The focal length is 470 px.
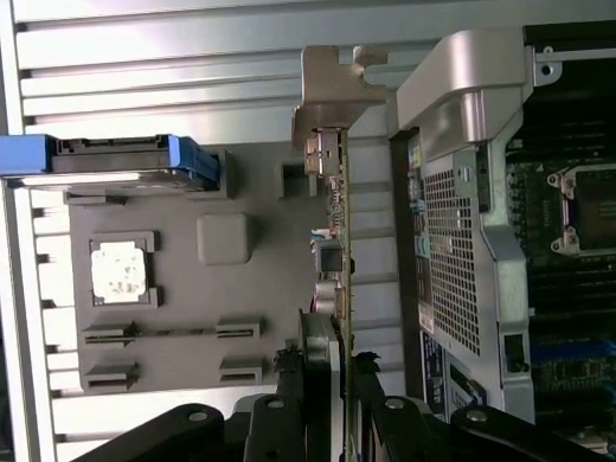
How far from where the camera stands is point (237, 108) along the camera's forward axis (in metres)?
0.402

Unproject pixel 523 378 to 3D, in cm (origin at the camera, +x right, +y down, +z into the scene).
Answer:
(11.2, 7.7, 24.3)

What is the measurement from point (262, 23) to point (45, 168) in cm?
23.7

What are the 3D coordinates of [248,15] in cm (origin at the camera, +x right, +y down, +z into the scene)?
(-5.2, -18.5, 39.9)

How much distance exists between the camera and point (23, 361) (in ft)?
1.324

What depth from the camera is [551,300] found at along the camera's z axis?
0.391 metres

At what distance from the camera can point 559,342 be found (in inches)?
15.56

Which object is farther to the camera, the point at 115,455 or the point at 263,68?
the point at 263,68

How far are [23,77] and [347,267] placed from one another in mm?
387

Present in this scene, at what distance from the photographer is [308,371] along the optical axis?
0.140 meters

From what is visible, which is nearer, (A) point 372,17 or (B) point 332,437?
(B) point 332,437

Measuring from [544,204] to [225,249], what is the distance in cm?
27.9

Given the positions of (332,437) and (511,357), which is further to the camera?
(511,357)

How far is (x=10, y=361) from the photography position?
0.400m

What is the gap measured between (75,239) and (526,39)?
36.2 cm

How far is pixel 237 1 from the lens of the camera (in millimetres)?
398

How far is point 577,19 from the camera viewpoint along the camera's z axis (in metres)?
0.408
